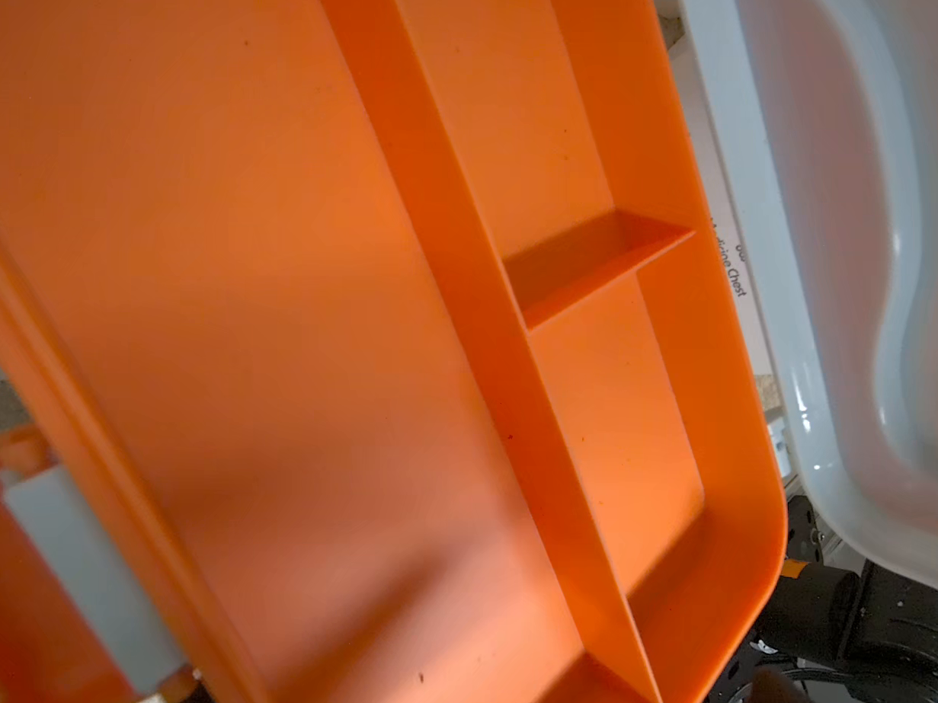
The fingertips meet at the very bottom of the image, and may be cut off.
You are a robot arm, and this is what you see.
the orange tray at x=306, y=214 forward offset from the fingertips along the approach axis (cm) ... 4
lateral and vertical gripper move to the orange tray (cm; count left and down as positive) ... 3, -8
